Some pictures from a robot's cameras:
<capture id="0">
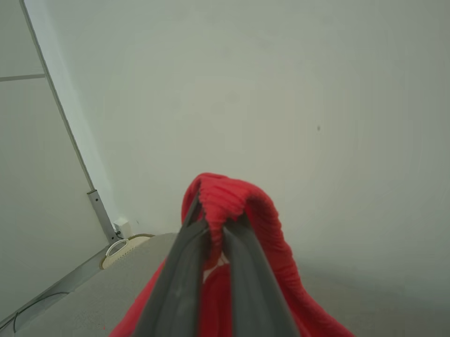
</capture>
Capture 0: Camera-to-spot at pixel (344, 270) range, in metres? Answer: Looks like 0.458 meters.
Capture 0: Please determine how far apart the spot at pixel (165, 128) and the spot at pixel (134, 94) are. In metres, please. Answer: Around 0.132 meters.
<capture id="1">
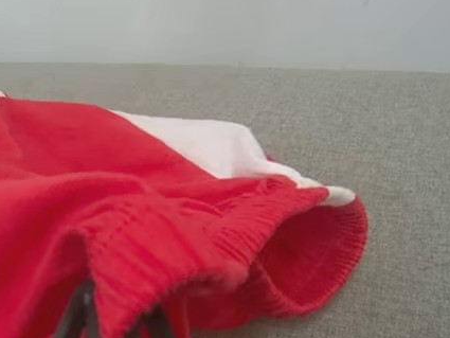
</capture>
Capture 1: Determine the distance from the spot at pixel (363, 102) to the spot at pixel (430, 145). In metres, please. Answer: They're about 0.059 meters apart.
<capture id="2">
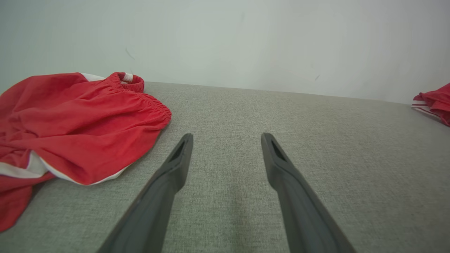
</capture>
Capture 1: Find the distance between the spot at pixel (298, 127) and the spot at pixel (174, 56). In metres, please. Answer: The distance is about 0.299 meters.
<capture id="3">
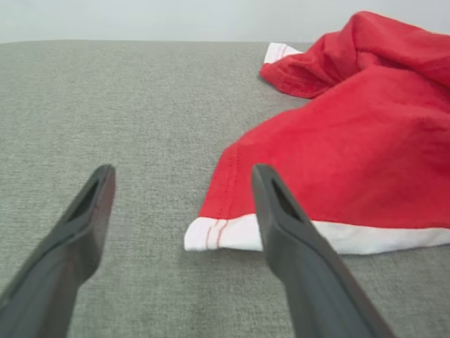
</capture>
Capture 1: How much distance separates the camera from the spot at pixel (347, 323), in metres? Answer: It's about 0.199 meters away.
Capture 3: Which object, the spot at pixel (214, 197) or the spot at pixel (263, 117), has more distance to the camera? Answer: The spot at pixel (263, 117).
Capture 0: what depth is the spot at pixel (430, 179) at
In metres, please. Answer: 0.336 meters from the camera.
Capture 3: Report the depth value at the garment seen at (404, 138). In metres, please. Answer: Close to 0.200 meters.
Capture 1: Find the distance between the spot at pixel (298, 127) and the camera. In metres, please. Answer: Looks like 0.309 meters.
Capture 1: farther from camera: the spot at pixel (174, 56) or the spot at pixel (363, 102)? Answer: Looks like the spot at pixel (174, 56).
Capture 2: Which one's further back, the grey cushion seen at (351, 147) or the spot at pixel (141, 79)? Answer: It would be the spot at pixel (141, 79).
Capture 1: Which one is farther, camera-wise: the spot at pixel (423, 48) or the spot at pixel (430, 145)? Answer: The spot at pixel (423, 48) lies farther out.
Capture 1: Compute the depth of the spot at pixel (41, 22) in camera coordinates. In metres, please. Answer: Estimated at 0.600 meters.
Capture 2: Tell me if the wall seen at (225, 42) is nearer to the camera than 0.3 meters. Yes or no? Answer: No.
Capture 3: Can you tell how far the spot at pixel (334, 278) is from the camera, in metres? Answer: Close to 0.072 meters.
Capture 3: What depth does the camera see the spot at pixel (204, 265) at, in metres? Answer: The depth is 0.180 meters.
